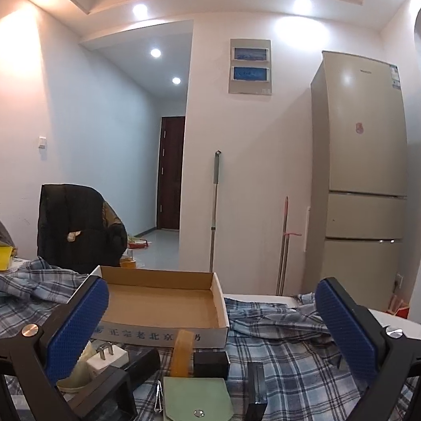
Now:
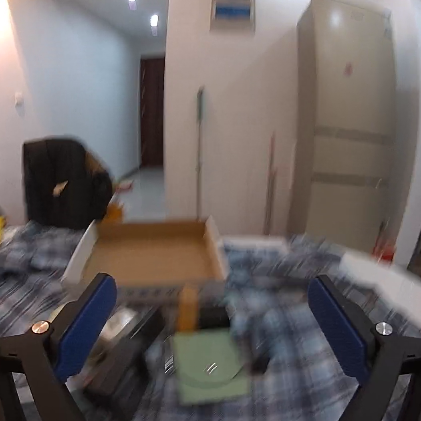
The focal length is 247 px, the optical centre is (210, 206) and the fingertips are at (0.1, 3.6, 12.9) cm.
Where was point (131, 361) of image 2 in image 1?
[115, 389]
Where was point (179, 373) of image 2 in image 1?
[165, 414]
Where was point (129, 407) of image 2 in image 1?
out of view
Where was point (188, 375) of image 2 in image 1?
[174, 416]
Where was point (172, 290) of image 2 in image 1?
[170, 335]
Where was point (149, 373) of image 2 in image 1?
[135, 410]
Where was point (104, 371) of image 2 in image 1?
[83, 394]
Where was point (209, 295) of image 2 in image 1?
[208, 344]
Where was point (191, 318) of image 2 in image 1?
[184, 362]
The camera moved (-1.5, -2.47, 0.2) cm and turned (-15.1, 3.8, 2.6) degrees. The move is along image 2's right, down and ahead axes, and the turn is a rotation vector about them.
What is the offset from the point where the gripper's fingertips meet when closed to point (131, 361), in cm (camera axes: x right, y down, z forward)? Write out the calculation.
Match in image 1: (115, 389)
Lens distortion: too large to triangulate
Depth by eye ≈ 17.1 cm
Right of the camera ≈ -6.7 cm
Down from the camera ≈ 13.1 cm
Offset = (right, down, depth) - fingertips = (-6.7, 13.1, 17.1) - (0.1, 3.6, 12.9) = (-6.8, 9.5, 4.2) cm
Between the fingers? no
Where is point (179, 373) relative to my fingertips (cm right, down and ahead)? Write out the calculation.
Match in image 1: (165, 414)
Lens distortion: too large to triangulate
Depth by eye ≈ 21.3 cm
Right of the camera ≈ -3.2 cm
Down from the camera ≈ 17.5 cm
Offset = (right, down, depth) - fingertips = (-3.2, 17.5, 21.3) - (0.1, 3.6, 12.9) = (-3.3, 13.9, 8.4) cm
Between the fingers? no
